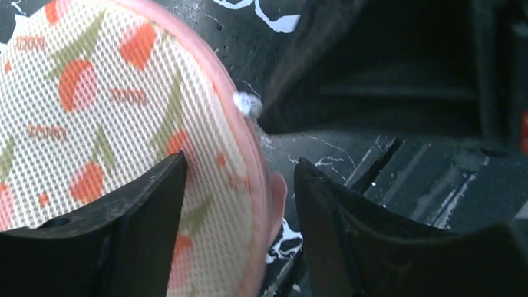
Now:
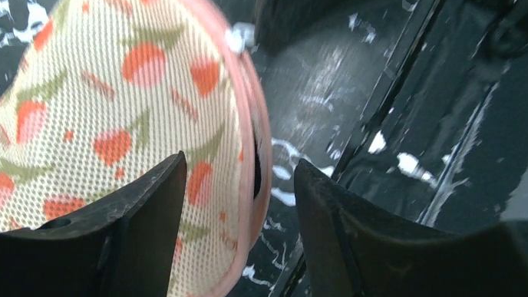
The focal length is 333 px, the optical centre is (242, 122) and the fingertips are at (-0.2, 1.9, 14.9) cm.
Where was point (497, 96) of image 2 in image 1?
[472, 186]
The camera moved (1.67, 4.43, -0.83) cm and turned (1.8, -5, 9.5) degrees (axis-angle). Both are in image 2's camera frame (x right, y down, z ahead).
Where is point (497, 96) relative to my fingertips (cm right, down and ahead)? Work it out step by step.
Match in image 1: (472, 186)
Lens distortion: small
Corrected for the turn = (472, 186) rotated by (-1.8, 5, -9.5) degrees = (528, 157)
Disparity in y = 157 - 96 = 61 px
Pixels from centre = 157 - 122 = 35 px
Depth = (focal length * move down - pixels from centre * move ahead) / disparity = (333 * 4.43 - 35 * (-0.83)) / 61 = (1475.19 - (-29.05)) / 61 = 1504.24 / 61 = 24.7 cm
Right of the camera: about 19.2 cm
Down from the camera: about -2.0 cm
Offset = (right, down, depth) - fingertips = (19.2, -2.0, 24.7) - (-0.2, 1.9, 14.9) = (19.4, -3.9, 9.8) cm
Would the fingertips close on that exact spot? no
